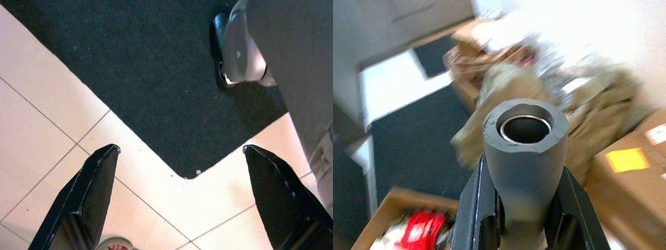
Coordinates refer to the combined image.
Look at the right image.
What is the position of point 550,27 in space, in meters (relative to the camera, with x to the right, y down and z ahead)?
(0.205, -0.398, 0.865)

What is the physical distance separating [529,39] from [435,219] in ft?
2.669

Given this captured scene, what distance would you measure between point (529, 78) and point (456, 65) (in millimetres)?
487

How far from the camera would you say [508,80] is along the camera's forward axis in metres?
0.685

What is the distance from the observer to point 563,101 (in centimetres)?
67.5

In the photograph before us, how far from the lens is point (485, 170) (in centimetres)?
7.8

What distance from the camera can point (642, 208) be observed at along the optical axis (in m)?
0.552

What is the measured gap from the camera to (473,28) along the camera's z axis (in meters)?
1.031

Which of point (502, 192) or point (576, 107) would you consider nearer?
point (502, 192)

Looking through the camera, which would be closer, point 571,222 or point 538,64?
point 571,222

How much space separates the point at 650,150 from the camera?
0.632m

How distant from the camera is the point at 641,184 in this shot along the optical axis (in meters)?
0.571

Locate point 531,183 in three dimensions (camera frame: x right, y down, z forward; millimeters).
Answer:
(9, 17, 61)

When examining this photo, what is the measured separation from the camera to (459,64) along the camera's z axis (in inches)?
41.44

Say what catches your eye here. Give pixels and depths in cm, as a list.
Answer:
- handle [524,136]: 7.0 cm

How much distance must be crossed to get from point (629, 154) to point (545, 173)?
67.9 centimetres

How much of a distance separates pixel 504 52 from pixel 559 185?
87.6 centimetres

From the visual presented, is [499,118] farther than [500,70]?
No
